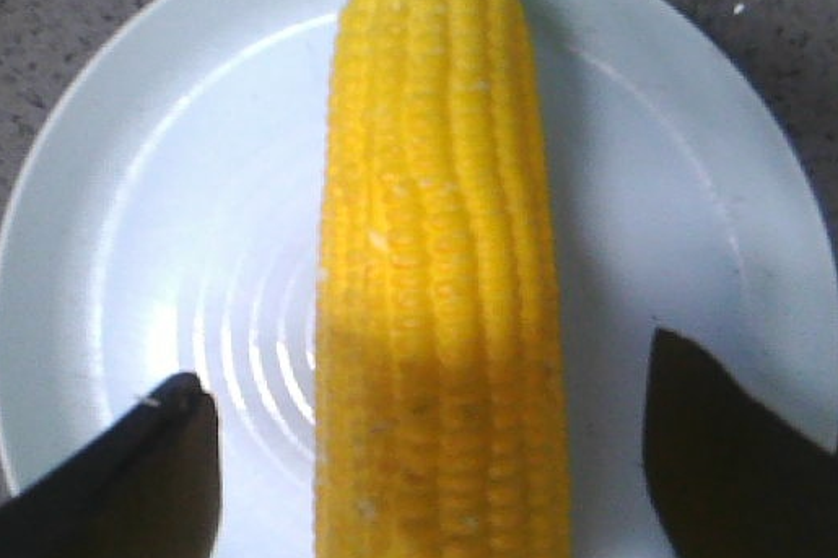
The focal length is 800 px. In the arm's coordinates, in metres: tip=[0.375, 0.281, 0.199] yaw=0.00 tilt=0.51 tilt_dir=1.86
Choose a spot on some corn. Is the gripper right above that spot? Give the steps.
Corn: pixel (443, 496)
Going straight down, the gripper lands at: (461, 407)
Gap right in the picture ~ -0.003 m
Gap up in the picture ~ -0.015 m
Picture right, in the arm's axes = (cos(yaw), sin(yaw)) = (cos(0.00), sin(0.00)) = (1.000, 0.000)
Picture up, in the arm's axes = (-sin(yaw), cos(yaw)) = (0.000, 1.000)
Move = gap right * picture right + gap up * picture up = -0.003 * (1.000, 0.000) + (-0.015) * (0.000, 1.000) = (-0.003, -0.015) m
Goal = tip + move = (0.375, 0.281) + (-0.003, -0.015) = (0.372, 0.266) m
Length of the move = sqrt((-0.003)**2 + (-0.015)**2) = 0.015 m
Lined up (within 0.02 m)? 0.015 < 0.02, so yes
